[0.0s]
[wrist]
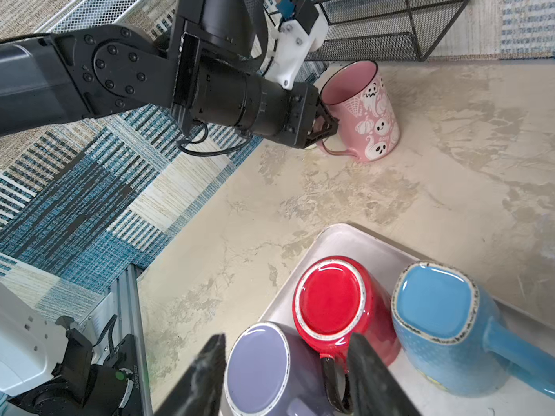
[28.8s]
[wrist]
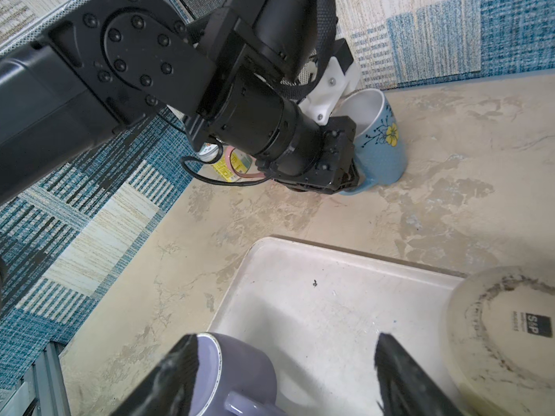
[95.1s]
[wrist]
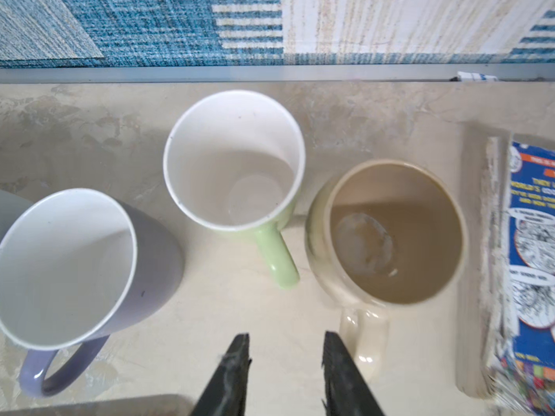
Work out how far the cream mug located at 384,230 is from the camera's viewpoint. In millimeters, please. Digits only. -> 233
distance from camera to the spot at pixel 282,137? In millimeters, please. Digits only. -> 184
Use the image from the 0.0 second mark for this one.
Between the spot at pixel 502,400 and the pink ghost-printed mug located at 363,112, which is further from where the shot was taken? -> pink ghost-printed mug located at 363,112
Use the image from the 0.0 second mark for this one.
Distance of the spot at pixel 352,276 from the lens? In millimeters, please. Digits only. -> 239
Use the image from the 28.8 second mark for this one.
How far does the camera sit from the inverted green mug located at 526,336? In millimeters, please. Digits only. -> 145
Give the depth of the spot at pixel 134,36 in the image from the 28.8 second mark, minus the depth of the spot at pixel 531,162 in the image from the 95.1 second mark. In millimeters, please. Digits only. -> -73
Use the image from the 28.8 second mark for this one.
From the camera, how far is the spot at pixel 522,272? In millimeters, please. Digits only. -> 164
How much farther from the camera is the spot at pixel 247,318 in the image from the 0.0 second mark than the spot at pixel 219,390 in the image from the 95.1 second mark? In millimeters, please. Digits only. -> 325
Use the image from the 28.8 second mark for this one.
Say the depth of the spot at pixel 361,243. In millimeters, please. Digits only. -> 339
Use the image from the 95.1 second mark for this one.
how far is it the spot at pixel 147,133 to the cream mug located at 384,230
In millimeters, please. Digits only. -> 250
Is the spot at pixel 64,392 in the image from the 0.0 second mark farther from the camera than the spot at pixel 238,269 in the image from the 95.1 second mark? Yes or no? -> Yes.
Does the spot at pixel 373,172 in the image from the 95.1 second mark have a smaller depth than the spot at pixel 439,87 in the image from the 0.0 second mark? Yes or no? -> Yes.
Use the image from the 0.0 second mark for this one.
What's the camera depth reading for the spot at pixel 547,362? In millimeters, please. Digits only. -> 152
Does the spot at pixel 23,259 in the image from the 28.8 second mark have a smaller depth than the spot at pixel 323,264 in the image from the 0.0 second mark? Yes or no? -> No.
